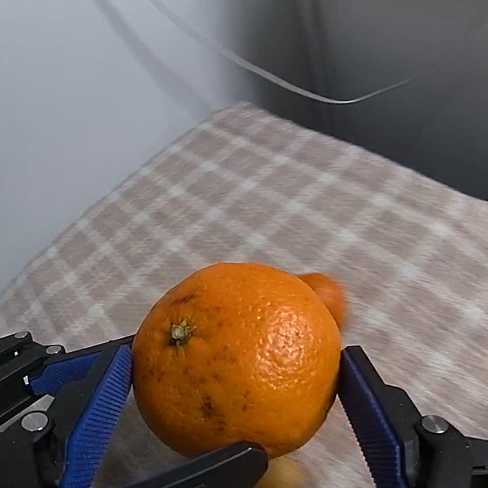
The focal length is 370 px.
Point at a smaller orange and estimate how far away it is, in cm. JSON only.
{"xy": [338, 299], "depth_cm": 18.3}
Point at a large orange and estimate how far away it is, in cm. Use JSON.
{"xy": [235, 351], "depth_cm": 9.7}
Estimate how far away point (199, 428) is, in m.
0.095
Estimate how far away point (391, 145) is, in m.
0.415
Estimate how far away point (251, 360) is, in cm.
9.6
